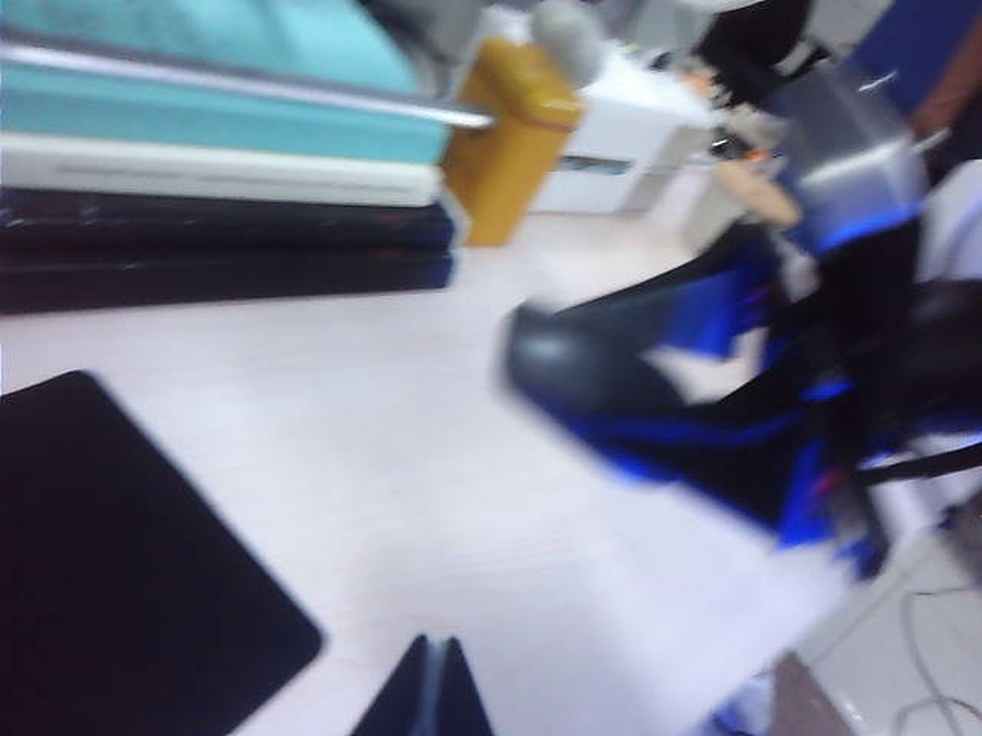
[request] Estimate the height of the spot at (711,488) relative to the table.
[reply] About 15.6 centimetres.
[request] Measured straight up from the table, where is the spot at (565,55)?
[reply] About 14.1 centimetres.
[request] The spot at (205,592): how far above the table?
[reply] About 0.0 centimetres.
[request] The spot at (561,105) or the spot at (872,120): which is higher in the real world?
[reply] The spot at (872,120).
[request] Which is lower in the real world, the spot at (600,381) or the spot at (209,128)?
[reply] The spot at (209,128).
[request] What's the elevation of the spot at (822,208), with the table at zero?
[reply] About 24.4 centimetres.
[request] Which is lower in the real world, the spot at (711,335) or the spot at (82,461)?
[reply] The spot at (82,461).
